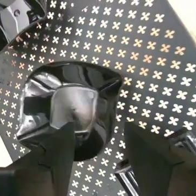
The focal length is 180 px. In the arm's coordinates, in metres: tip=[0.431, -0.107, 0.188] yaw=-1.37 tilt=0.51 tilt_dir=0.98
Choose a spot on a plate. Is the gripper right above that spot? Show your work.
Plate: pixel (68, 109)
Spot straight below the gripper: (113, 122)
Offset right in the picture ≈ -0.034 m
Offset up in the picture ≈ 0.010 m
Picture right, in the arm's axes = (cos(yaw), sin(yaw)) = (cos(-1.37), sin(-1.37)) = (0.199, -0.980)
Picture up, in the arm's axes = (-sin(yaw), cos(yaw)) = (0.980, 0.199)
Move = offset right * picture right + offset up * picture up = -0.034 * (0.199, -0.980) + 0.010 * (0.980, 0.199) = (0.003, 0.035) m
Goal = tip + move = (0.431, -0.107) + (0.003, 0.035) = (0.434, -0.072) m
Distance to move = sqrt(0.003^2 + 0.035^2) = 0.035 m
Lined up (within 0.02 m)? 0.035 >= 0.02, so no
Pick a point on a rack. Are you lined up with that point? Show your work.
Rack: pixel (168, 81)
Spot straight below the gripper: (113, 122)
Offset right in the picture ≈ 0.040 m
Offset up in the picture ≈ 0.033 m
Picture right, in the arm's axes = (cos(yaw), sin(yaw)) = (cos(-1.37), sin(-1.37)) = (0.199, -0.980)
Picture up, in the arm's axes = (-sin(yaw), cos(yaw)) = (0.980, 0.199)
Move = offset right * picture right + offset up * picture up = 0.040 * (0.199, -0.980) + 0.033 * (0.980, 0.199) = (0.040, -0.033) m
Goal = tip + move = (0.431, -0.107) + (0.040, -0.033) = (0.471, -0.140) m
Distance to move = sqrt(0.040^2 + (-0.033)^2) = 0.052 m
Lined up (within 0.02 m)? 0.052 >= 0.02, so no
